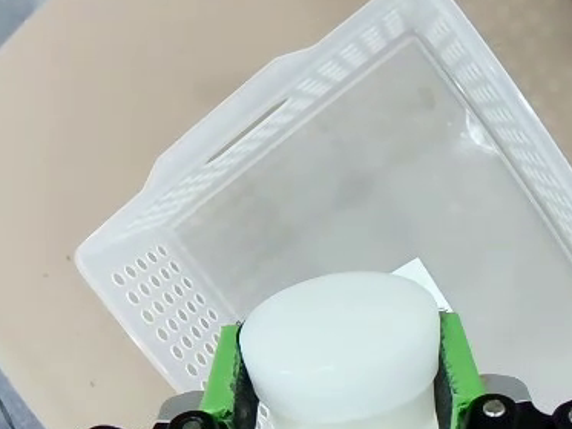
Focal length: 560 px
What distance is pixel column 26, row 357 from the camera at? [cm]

About 38.1 centimeters.

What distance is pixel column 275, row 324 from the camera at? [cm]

About 13.9 centimeters.

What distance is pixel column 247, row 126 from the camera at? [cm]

About 24.0 centimeters.

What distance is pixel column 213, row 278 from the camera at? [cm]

About 33.0 centimeters.

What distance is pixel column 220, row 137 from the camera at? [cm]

About 24.0 centimeters.

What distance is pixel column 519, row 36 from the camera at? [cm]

About 26.5 centimeters.

